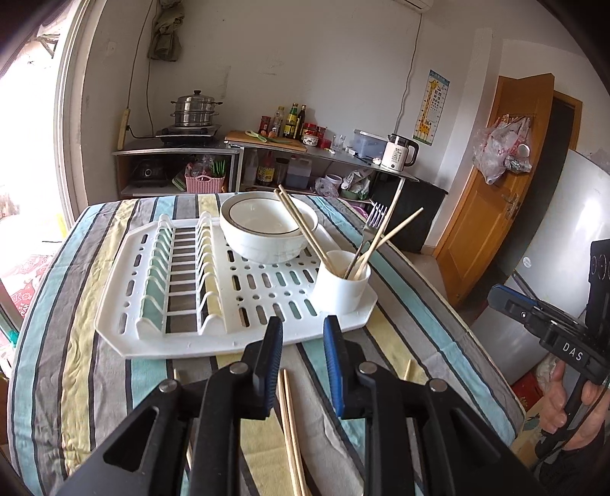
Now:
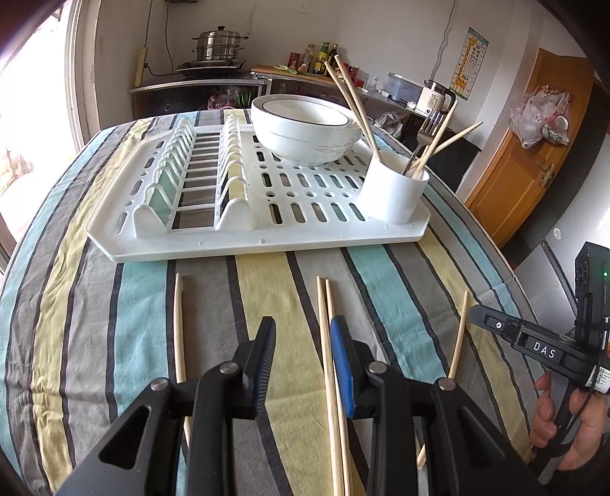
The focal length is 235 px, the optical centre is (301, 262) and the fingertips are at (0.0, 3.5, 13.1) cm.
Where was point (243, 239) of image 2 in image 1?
[221, 342]
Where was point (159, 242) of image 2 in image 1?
[157, 344]
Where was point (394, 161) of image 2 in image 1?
[341, 260]
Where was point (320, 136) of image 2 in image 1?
[277, 244]
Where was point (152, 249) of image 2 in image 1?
[153, 350]
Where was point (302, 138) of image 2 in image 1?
[263, 248]
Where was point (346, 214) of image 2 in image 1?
[301, 312]
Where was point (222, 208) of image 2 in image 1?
[203, 316]
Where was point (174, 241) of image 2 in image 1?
[168, 344]
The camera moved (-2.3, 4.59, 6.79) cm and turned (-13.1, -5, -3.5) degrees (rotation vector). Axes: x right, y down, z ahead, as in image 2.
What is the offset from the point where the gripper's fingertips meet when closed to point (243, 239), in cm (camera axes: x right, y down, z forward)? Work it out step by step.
Match in image 1: (221, 342)
Lens distortion: too large to triangulate
Depth ≈ 19.1 cm
Right of the camera = (x − centre x) × depth ÷ focal length = (243 − 301) × 19.1 ÷ 235 = -4.7 cm
Down from the camera = (y − centre y) × depth ÷ focal length = (239 − 262) × 19.1 ÷ 235 = -1.9 cm
From the fingertips = (right, down, depth) − fingertips = (-4.7, -1.9, 19.1) − (0.0, 3.5, 13.1) = (-4.7, -5.4, 6.0) cm
Between the fingers? no
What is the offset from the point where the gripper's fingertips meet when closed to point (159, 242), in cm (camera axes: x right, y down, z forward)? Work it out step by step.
Match in image 1: (157, 344)
Lens distortion: too large to triangulate
Depth ≈ 16.9 cm
Right of the camera ≈ -11.8 cm
Down from the camera ≈ -1.7 cm
From the fingertips = (right, down, depth) − fingertips = (-11.8, -1.7, 16.9) − (0.0, 3.5, 13.1) = (-11.8, -5.2, 3.8) cm
Between the fingers? no
